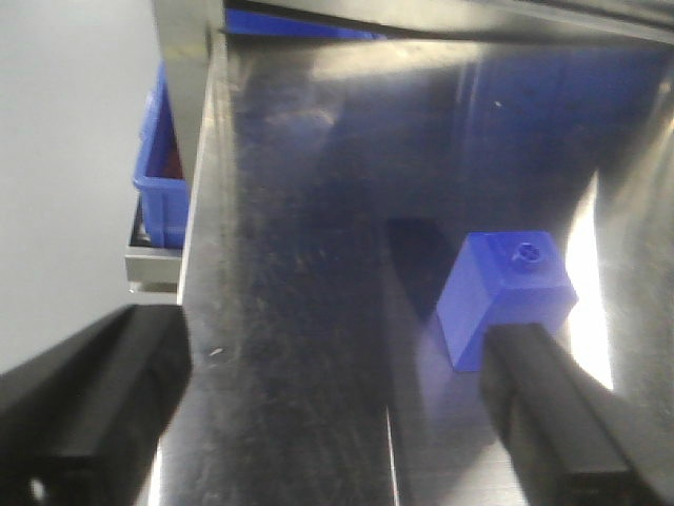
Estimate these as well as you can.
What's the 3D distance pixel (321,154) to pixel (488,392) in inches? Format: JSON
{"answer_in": 12.3}
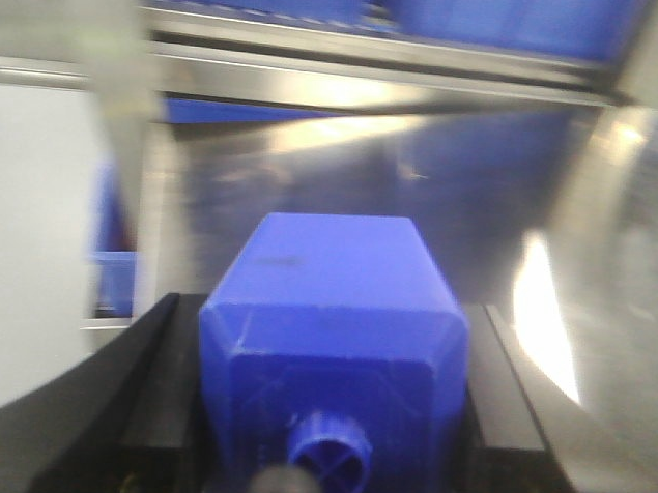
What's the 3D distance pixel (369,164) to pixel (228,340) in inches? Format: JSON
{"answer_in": 18.4}
